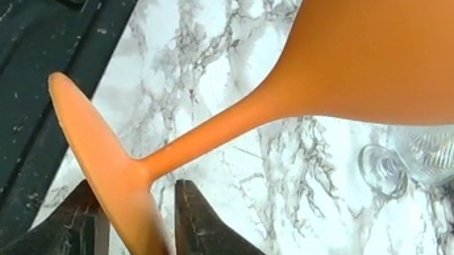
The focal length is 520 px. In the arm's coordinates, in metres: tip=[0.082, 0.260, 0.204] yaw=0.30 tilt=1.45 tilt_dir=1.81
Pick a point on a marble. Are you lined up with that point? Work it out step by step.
Marble: at (209, 24)
Spot straight below the gripper: (139, 193)
Offset right in the image ≈ 0.146 m
Offset up in the image ≈ 0.286 m
Image right, in the arm's axes = (cos(yaw), sin(yaw)) = (cos(0.30), sin(0.30)) = (0.955, 0.296)
Image up, in the arm's axes = (-sin(yaw), cos(yaw)) = (-0.296, 0.955)
Move = offset right × image right + offset up × image up = 0.146 × (0.955, 0.296) + 0.286 × (-0.296, 0.955) = (0.055, 0.316) m
New position = tip + move = (0.082, 0.260) + (0.055, 0.316) = (0.137, 0.576) m
Distance to move = √(0.055² + 0.316²) = 0.321 m
Lined up (within 0.02 m)? 0.321 ≥ 0.02, so no
